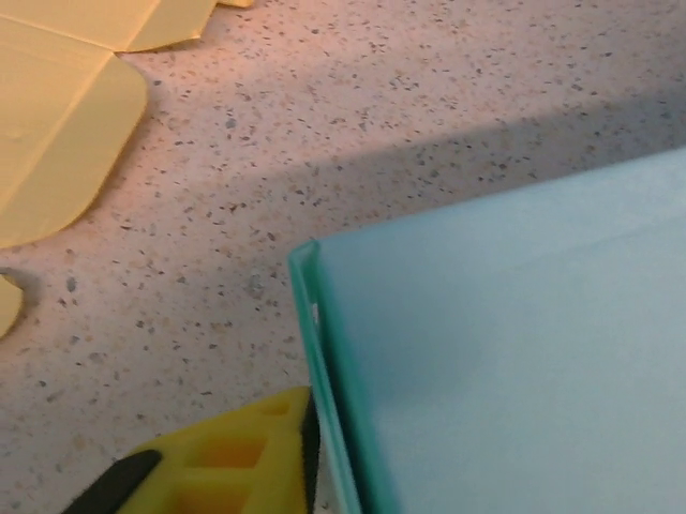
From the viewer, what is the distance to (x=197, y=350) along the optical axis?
0.139 m

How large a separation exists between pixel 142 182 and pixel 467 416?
14.4 cm

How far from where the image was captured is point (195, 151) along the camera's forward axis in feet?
0.546

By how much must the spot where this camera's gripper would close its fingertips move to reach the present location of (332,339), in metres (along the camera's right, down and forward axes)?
(-0.005, -0.006, 0.050)

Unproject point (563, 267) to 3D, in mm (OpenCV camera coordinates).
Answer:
(82, 4, 155)

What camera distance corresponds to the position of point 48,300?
14.3cm

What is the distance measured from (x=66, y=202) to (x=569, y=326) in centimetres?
18.3

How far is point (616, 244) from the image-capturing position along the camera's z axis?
0.159 m

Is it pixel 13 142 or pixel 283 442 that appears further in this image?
pixel 13 142

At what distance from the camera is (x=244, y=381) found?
0.447 feet

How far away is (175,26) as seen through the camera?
17.1 centimetres

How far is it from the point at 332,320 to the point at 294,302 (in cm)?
1.5

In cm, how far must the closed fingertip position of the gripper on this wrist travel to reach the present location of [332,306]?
5.7

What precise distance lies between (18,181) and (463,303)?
0.564 feet

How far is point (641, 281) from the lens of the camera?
153mm

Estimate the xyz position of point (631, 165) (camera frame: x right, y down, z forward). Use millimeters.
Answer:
(121, -38, 173)

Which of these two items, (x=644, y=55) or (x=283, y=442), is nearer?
(x=283, y=442)

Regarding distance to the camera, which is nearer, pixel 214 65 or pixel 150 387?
pixel 150 387

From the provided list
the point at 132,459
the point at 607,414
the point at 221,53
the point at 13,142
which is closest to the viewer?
the point at 132,459

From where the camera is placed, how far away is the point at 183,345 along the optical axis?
139 millimetres

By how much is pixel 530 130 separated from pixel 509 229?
0.049m

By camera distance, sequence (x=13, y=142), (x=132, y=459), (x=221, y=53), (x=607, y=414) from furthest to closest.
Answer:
(x=221, y=53) → (x=13, y=142) → (x=607, y=414) → (x=132, y=459)

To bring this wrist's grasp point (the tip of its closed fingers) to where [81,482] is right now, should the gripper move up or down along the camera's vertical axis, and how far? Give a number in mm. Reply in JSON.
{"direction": "down", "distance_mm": 34}

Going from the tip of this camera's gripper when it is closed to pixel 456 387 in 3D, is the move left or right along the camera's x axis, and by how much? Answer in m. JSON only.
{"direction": "right", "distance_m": 0.035}

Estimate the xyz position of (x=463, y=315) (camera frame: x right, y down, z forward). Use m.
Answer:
(0.042, 0.021, 0.147)

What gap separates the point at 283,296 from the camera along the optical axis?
147mm

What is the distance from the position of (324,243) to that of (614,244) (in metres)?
0.112
